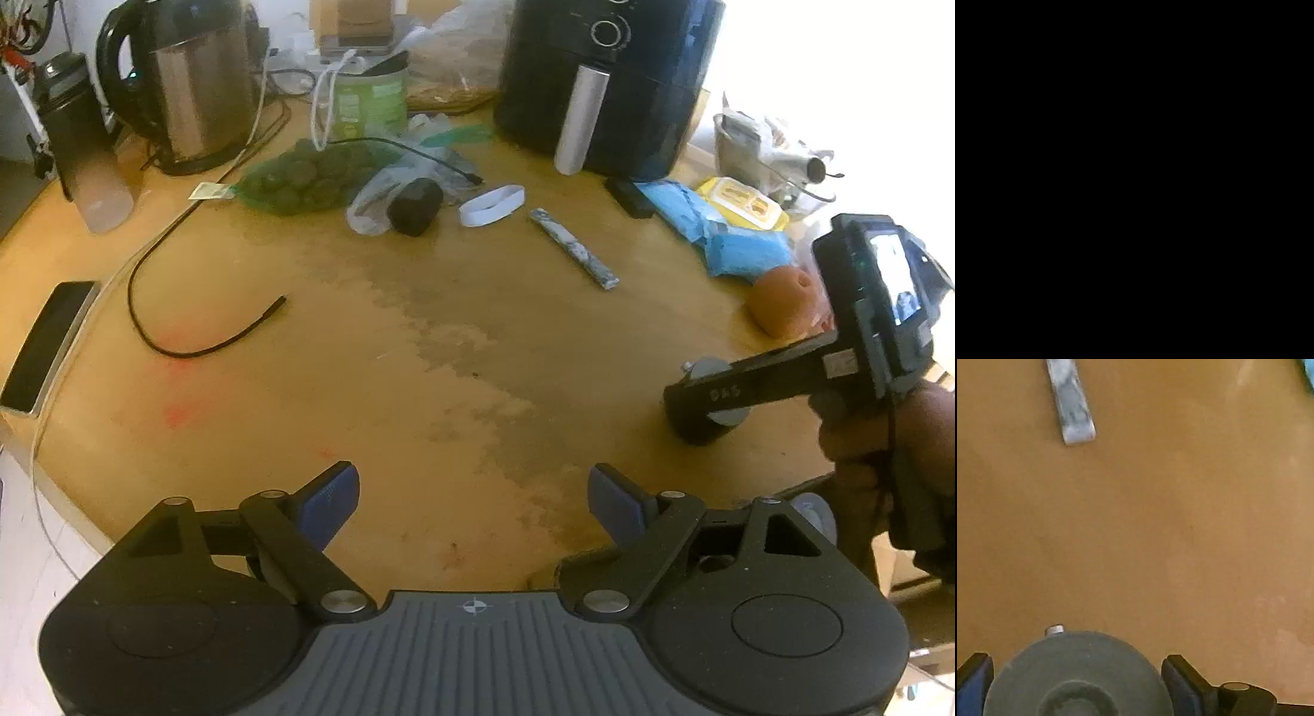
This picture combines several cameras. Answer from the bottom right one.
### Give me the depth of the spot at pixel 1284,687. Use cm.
roughly 19.3cm

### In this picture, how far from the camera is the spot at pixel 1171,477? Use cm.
roughly 23.5cm

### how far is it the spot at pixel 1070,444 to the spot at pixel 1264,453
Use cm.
roughly 10.3cm

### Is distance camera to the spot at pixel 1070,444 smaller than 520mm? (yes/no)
yes

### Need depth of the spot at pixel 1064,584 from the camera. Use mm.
roughly 204mm

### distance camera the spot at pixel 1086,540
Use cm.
roughly 21.5cm

